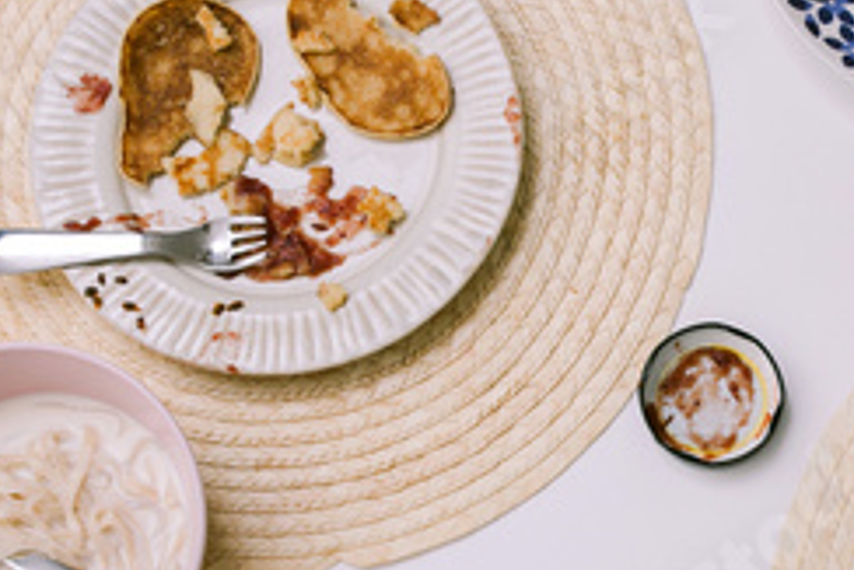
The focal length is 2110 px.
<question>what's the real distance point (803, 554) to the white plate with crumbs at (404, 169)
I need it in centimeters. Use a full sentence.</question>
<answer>The estimated distance from the white plate with crumbs at (404, 169) to point (803, 554) is 25.4 cm.</answer>
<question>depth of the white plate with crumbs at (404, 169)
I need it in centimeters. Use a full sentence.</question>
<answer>The estimated depth of the white plate with crumbs at (404, 169) from the camera is 97.6 cm.</answer>
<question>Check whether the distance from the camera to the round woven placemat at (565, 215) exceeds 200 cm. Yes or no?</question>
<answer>No.</answer>
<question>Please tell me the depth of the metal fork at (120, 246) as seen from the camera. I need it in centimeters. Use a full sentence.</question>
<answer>From the viewpoint of this photo, the metal fork at (120, 246) is 94.0 cm away.</answer>
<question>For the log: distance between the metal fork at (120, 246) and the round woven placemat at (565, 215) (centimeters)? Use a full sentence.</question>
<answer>The 3D distance between the metal fork at (120, 246) and the round woven placemat at (565, 215) comes to 20.1 cm.</answer>
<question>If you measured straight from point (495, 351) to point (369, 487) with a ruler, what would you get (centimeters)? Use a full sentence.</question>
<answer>Point (495, 351) and point (369, 487) sit about 8.4 cm from each other.</answer>
